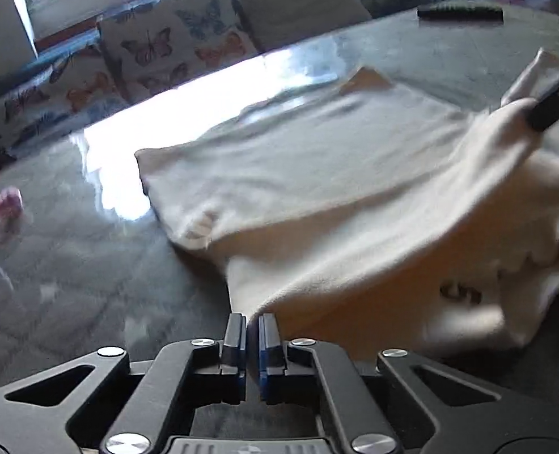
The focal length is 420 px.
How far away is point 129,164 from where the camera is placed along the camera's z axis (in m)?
0.43

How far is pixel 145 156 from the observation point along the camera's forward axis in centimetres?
38.2

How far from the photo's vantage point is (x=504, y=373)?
0.536 ft

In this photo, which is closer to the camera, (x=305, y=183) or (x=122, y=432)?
(x=122, y=432)

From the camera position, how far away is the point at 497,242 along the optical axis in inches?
8.05

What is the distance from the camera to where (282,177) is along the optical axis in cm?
33.5

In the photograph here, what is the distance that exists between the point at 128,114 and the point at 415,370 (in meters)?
0.58

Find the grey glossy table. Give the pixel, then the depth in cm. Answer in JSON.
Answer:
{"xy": [67, 255], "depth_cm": 31.4}

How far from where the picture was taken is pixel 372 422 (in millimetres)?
67

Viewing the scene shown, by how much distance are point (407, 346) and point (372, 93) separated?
33.1 centimetres

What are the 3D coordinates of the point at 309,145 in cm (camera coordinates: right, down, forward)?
(2.7, -7.2, 37.0)

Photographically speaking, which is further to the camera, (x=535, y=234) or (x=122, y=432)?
(x=535, y=234)

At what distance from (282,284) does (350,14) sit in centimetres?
201.6

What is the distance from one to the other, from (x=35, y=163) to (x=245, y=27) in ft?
5.04

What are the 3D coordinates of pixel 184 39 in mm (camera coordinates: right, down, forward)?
(-402, -810, 1663)

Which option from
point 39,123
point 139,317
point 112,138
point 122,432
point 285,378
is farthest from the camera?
point 39,123

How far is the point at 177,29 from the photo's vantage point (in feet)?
5.39

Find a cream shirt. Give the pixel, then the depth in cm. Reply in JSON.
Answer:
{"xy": [334, 187], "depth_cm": 30.9}

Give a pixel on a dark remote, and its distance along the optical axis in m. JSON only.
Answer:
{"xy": [461, 11], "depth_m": 0.639}

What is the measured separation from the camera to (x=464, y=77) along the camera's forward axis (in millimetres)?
427
